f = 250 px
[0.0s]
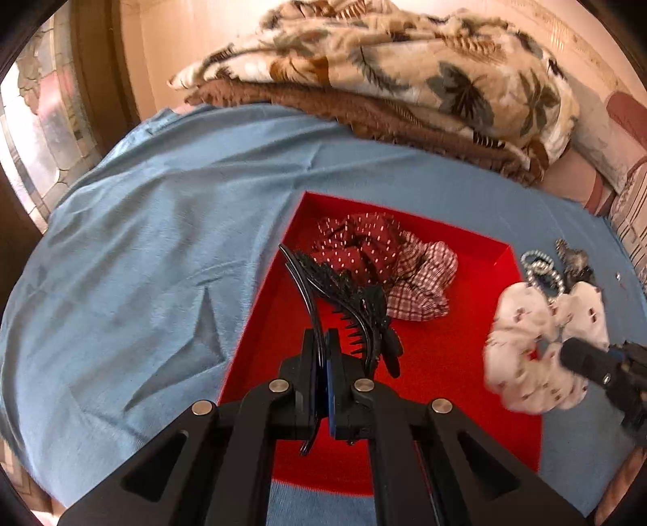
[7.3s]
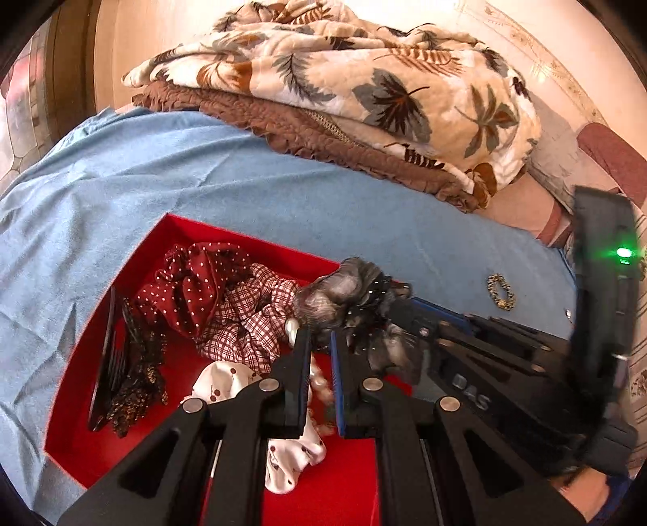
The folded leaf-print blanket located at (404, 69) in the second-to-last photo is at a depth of 12 inches.
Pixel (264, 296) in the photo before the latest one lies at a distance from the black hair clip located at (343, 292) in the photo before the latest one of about 3 inches.
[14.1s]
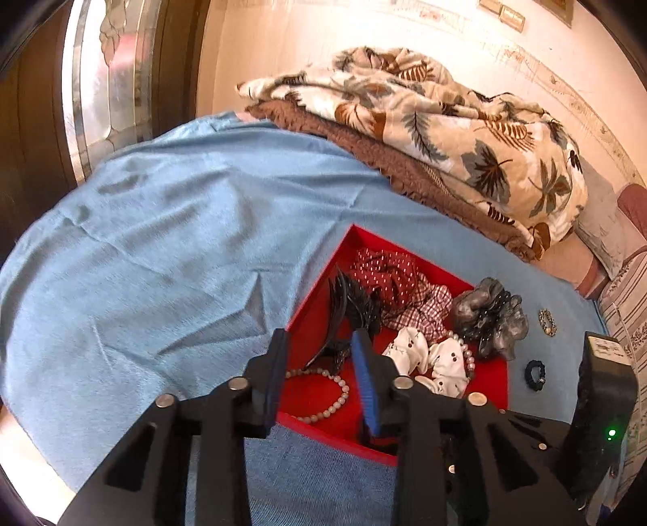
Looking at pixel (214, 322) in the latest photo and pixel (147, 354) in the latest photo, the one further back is pixel (214, 322) in the latest photo.
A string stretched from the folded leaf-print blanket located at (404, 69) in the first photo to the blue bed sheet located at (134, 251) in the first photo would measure 19 inches.
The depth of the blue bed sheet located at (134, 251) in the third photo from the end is 9 inches.
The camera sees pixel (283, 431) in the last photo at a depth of 6 inches.
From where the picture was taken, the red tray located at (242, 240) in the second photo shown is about 8 inches away.
